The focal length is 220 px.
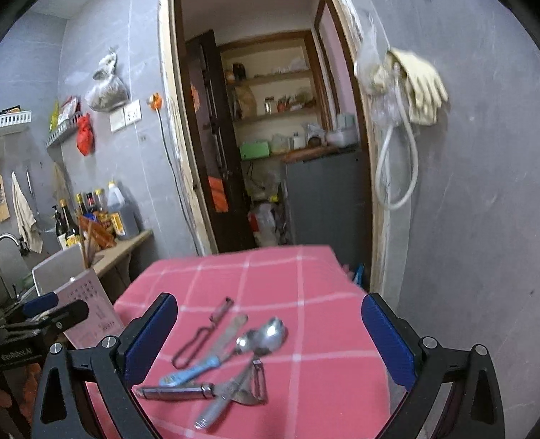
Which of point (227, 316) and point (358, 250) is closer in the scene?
point (227, 316)

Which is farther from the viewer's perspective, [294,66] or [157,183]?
[294,66]

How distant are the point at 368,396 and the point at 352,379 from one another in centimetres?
2.7

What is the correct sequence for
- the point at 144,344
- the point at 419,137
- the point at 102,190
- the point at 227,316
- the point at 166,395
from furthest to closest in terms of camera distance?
the point at 102,190 → the point at 419,137 → the point at 227,316 → the point at 166,395 → the point at 144,344

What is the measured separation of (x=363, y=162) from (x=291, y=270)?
0.651 metres

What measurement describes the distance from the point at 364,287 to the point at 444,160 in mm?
835

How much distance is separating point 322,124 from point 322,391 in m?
2.022

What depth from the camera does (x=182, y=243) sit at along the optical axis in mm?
866

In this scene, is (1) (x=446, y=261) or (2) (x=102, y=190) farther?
(2) (x=102, y=190)

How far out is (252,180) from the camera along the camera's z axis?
2106 millimetres

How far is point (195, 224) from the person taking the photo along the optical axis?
0.847 m

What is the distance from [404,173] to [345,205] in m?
0.490

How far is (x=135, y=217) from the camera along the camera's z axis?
839 mm

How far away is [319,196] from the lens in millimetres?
1141

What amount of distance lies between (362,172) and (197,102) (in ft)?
4.022

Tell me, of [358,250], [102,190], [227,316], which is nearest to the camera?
[227,316]

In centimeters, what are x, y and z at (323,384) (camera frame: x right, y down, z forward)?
(5.4, 16.4, 17.1)

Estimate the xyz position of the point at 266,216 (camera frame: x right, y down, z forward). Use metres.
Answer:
(-0.024, -0.022, 1.730)

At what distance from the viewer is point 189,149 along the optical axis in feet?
2.548

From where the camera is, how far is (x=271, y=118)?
1948 mm

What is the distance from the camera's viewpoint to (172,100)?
0.688m

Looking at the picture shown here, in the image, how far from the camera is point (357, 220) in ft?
3.865

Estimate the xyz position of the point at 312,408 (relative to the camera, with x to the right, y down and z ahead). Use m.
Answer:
(0.041, 0.177, 0.148)
